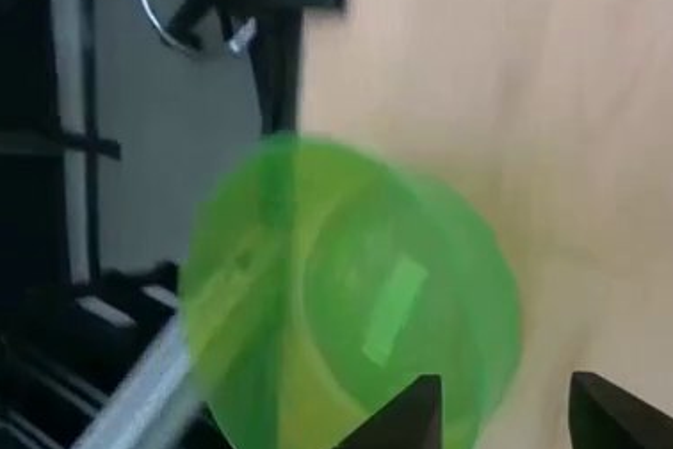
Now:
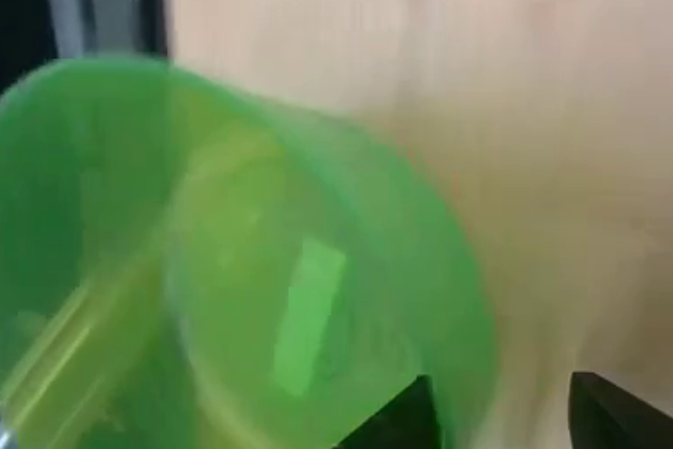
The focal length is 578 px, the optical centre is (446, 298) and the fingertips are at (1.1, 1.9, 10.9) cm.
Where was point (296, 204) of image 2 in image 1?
[397, 231]
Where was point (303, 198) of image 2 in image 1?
[407, 233]
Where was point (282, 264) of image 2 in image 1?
[380, 272]
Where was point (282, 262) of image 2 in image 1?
[380, 270]
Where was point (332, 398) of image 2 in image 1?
[403, 365]
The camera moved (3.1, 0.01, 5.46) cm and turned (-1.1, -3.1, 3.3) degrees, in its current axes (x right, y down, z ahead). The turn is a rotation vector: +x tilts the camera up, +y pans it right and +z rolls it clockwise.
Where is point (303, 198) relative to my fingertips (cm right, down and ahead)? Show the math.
Same point in image 1: (407, 233)
Lens distortion: small
Corrected for the turn = (407, 233) rotated by (1.1, 3.1, -3.3) degrees = (434, 223)
Disparity in x = 434 - 303 = 131 px
Pixels from centre = 434 - 446 = -12 px
Depth = (focal length × move right - pixels from centre × move ahead) / disparity = (578 × 3.1 - (-12) × 5.46) / 131 = (1791.8 - (-65.52)) / 131 = 1857.32 / 131 = 14.2 cm
Right of the camera = (x - centre x) × depth / focal length = (303 - 446) × 14.2 / 578 = -3.5 cm
Down from the camera = (y - centre y) × depth / focal length = (198 - 298) × 14.2 / 578 = -2.5 cm
From the fingertips = (right, down, depth) - fingertips = (-3.5, -2.5, 14.2) - (1.1, 1.9, 10.9) = (-4.6, -4.4, 3.3) cm
Is that point where the fingertips would close? no
